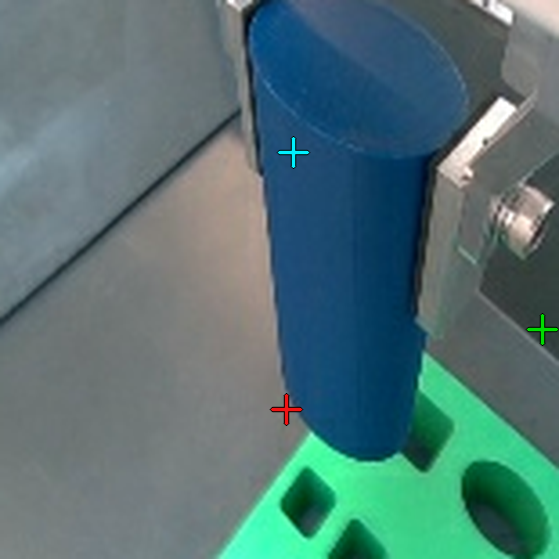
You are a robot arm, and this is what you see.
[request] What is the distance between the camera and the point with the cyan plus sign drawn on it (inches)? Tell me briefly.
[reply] That's 4.8 inches.
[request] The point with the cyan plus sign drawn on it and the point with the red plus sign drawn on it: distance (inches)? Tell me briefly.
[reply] Around 12.3 inches, point to point.
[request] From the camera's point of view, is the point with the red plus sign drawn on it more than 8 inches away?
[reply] Yes.
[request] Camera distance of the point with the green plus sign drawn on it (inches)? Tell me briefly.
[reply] Depth: 16.3 inches.
